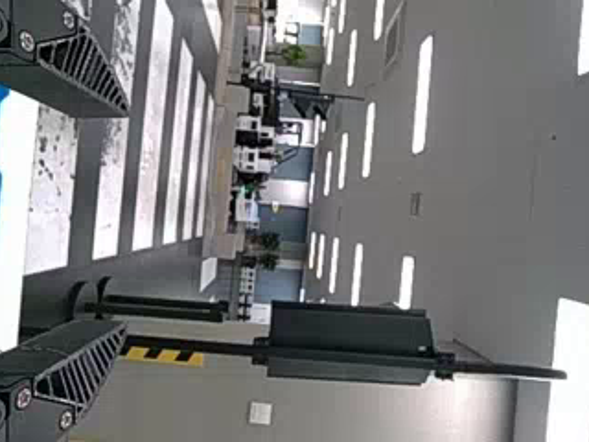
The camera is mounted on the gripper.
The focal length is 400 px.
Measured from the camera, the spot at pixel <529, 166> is 259.0 centimeters away.
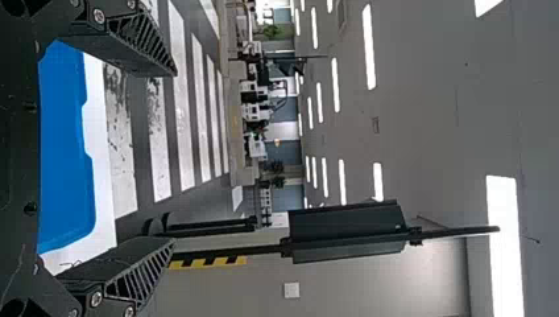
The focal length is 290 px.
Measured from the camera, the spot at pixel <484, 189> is 218.2 centimeters away.
